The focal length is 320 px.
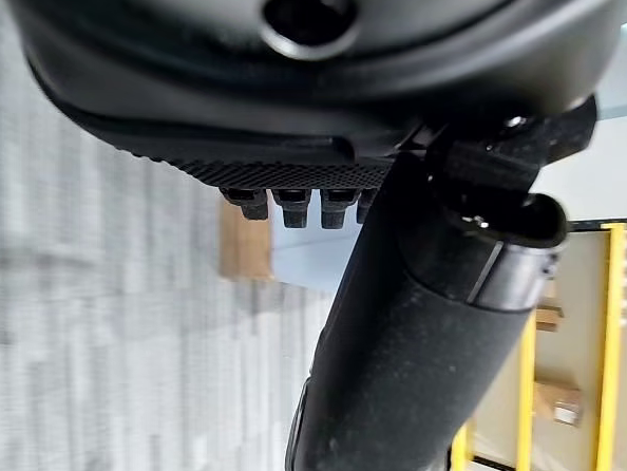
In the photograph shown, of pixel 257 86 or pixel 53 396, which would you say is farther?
pixel 53 396

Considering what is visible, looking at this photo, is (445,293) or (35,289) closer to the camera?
(445,293)

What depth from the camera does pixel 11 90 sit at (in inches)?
17.58

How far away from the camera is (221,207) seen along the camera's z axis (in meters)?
0.72

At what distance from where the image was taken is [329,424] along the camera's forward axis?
95 millimetres

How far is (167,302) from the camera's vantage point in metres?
0.62

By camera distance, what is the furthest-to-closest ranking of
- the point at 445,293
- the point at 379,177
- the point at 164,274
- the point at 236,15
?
the point at 164,274 > the point at 379,177 > the point at 445,293 > the point at 236,15

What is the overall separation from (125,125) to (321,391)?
0.09 m

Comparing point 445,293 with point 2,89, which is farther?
point 2,89

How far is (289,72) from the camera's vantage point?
5.5 cm

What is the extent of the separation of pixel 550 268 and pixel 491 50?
0.05 metres

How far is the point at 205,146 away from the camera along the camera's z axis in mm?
70

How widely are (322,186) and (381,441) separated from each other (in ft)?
0.27

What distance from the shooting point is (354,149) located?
0.231 feet

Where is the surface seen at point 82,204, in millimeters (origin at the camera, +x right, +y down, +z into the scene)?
(-361, -48, 514)

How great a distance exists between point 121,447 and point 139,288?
276 mm

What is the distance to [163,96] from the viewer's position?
59 mm

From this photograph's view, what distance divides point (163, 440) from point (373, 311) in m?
0.72

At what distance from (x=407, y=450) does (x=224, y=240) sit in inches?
26.76

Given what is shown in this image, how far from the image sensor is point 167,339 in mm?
624

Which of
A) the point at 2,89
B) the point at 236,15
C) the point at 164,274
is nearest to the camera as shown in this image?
the point at 236,15

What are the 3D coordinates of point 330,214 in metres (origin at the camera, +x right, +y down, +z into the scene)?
(0.009, -0.010, 0.164)

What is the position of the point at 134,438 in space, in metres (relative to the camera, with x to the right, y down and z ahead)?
(-0.323, 0.367, 0.576)
